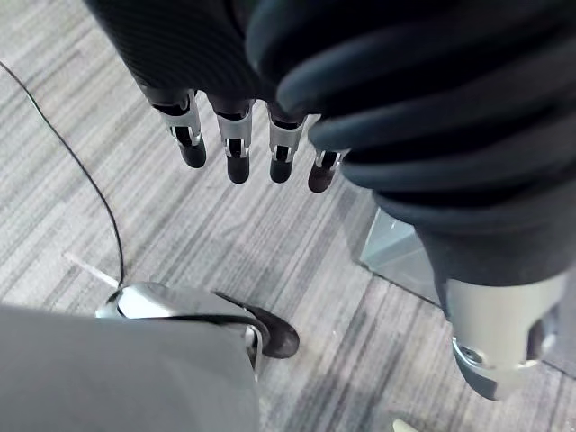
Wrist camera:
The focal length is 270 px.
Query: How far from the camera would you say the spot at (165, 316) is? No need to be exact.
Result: 19 centimetres
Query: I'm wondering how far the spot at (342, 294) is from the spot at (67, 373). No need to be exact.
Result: 45 centimetres
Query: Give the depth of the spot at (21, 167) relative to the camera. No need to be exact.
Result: 53 centimetres
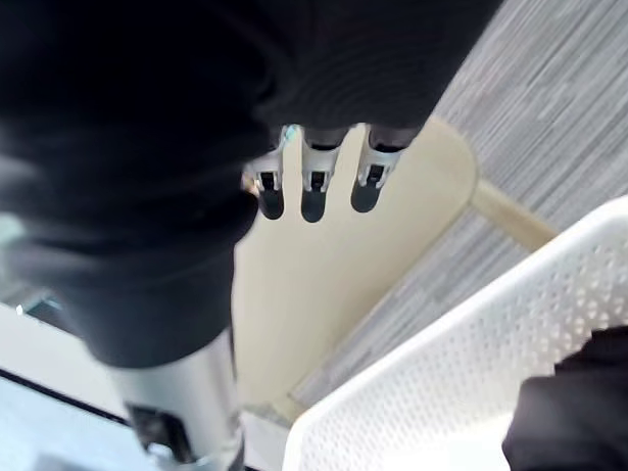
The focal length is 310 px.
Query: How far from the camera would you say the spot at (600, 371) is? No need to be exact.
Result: 20 centimetres
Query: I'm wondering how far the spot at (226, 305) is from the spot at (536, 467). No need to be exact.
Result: 27 centimetres
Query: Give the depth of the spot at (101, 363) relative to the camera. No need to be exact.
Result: 6 centimetres
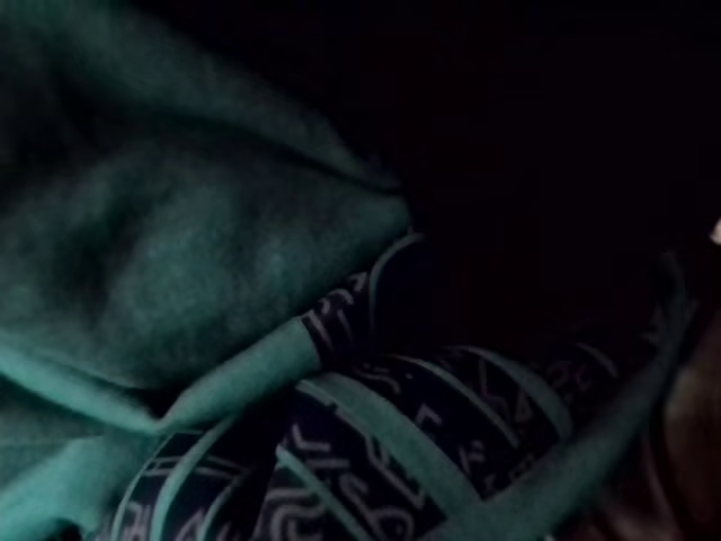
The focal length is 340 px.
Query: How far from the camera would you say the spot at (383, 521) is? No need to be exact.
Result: 5 centimetres
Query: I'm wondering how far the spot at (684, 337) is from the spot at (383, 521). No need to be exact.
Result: 6 centimetres
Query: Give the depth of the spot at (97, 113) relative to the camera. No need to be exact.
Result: 6 centimetres
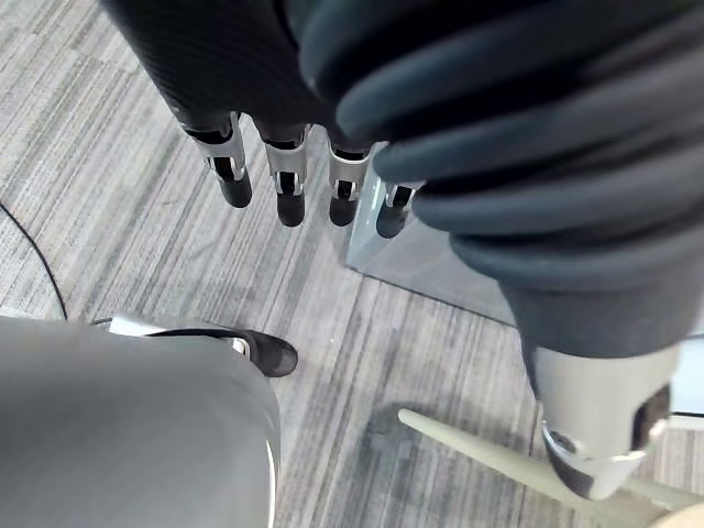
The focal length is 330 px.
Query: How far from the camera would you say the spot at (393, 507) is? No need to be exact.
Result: 55 centimetres
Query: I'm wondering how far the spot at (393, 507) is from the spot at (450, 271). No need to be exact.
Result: 40 centimetres
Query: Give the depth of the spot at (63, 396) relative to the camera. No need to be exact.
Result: 13 centimetres
